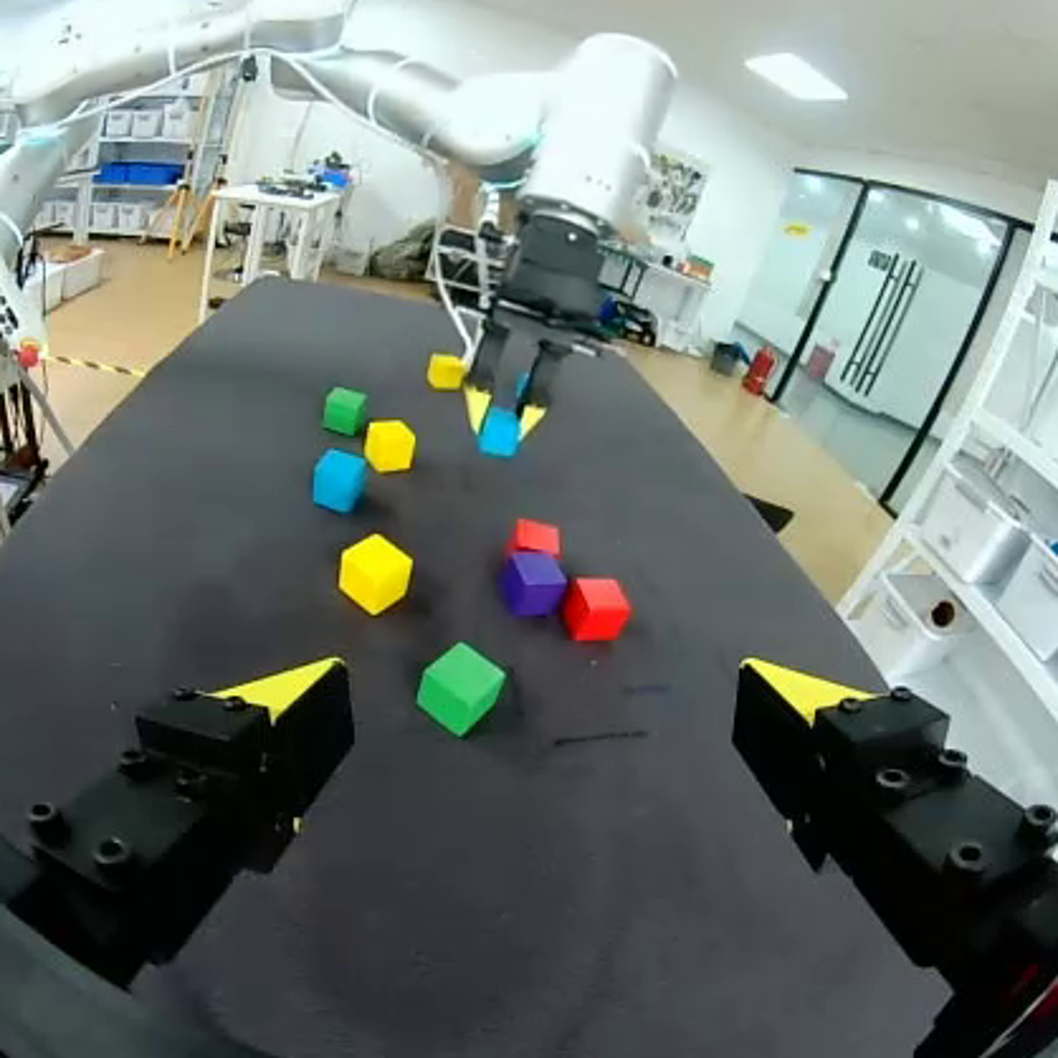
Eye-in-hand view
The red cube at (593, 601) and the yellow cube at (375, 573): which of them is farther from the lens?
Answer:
the red cube
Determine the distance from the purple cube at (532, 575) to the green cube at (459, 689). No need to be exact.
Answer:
about 4 inches
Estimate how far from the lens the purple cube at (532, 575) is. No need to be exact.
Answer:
about 13 inches
